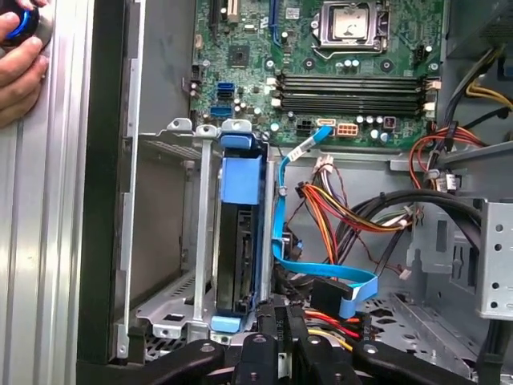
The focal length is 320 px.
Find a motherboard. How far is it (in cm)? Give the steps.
Position in the image: (294, 67)
Endpoints: (191, 74), (438, 74)
Span in the image = 438 - 191 = 247 px
Actual span ≈ 24.5 cm
Depth = focal length · actual span / span in the image = 320 · 24.5 / 247 = 31.7 cm
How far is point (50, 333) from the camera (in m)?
0.368
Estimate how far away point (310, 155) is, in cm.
32.9
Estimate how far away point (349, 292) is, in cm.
12.5
